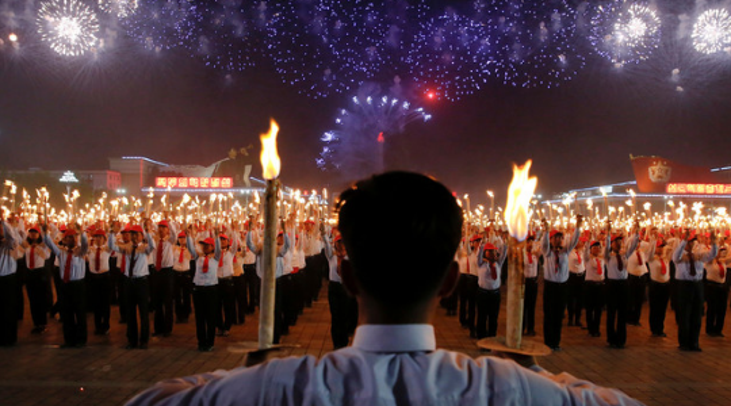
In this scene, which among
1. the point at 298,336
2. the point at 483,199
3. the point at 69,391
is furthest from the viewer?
the point at 483,199

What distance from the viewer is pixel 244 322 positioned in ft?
40.0

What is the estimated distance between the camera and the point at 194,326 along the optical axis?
37.8 ft

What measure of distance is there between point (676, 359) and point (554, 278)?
2.29m

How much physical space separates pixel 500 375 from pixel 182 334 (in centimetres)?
1034

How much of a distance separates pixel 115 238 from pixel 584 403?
10078mm

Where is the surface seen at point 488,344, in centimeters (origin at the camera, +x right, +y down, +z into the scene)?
(40, 46, 177)

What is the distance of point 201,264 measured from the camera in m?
9.28

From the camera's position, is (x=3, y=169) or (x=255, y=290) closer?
(x=255, y=290)

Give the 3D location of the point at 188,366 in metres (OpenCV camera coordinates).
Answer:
(-2.63, 2.43, 8.21)

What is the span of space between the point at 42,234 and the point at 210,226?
4.34m

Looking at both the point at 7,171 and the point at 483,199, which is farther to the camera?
the point at 7,171

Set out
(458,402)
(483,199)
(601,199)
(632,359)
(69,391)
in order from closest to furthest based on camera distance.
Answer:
(458,402) → (69,391) → (632,359) → (483,199) → (601,199)

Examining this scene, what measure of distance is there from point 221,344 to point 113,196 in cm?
6815

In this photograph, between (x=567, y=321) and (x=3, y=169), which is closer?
(x=567, y=321)

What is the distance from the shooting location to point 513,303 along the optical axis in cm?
188

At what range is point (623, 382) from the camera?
7.46 meters

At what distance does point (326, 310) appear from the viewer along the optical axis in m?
14.2

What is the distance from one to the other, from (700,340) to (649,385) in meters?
4.12

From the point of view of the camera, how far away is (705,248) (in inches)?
389

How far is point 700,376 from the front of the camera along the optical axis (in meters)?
7.79

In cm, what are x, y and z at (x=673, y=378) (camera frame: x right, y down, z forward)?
(442, 252, 772)

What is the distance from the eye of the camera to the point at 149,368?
8037mm
